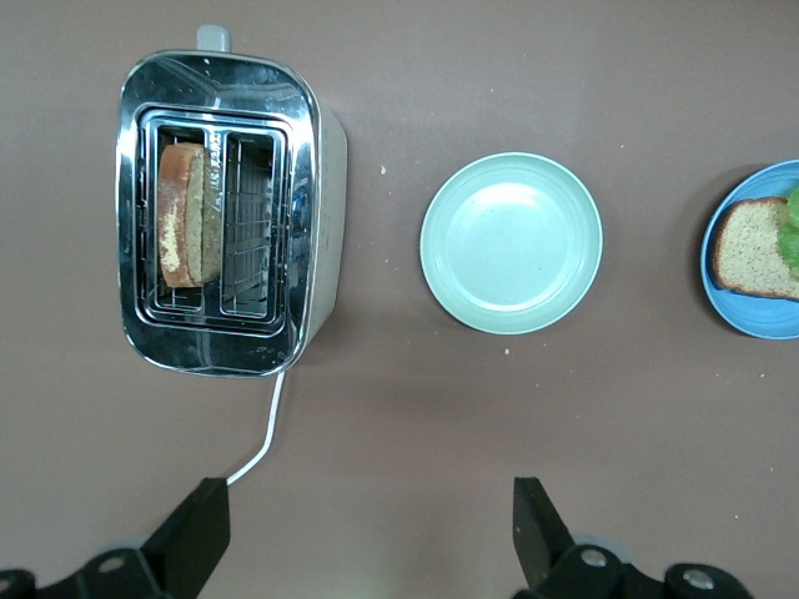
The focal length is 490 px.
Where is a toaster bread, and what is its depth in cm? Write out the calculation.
Pixel: (190, 224)
Endpoints: (189, 144), (189, 286)
Apparent span = 286 - 144 = 142 px
Real span ≈ 9.9 cm
Depth = focal length · real span / apparent span = 490 · 9.9 / 142 = 34.2 cm
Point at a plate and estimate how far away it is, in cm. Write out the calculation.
Pixel: (512, 230)
Endpoints: (446, 308), (576, 179)
Apparent span = √((576 - 446)² + (308 - 179)²) = 183 px
Real span ≈ 19.8 cm
Depth = focal length · real span / apparent span = 490 · 19.8 / 183 = 53.0 cm
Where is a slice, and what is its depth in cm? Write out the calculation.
Pixel: (747, 265)
Endpoints: (755, 200), (755, 295)
Apparent span = 295 - 200 = 95 px
Real span ≈ 10.6 cm
Depth = focal length · real span / apparent span = 490 · 10.6 / 95 = 54.7 cm
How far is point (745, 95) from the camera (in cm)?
51.9
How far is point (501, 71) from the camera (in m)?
0.516
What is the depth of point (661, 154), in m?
0.532
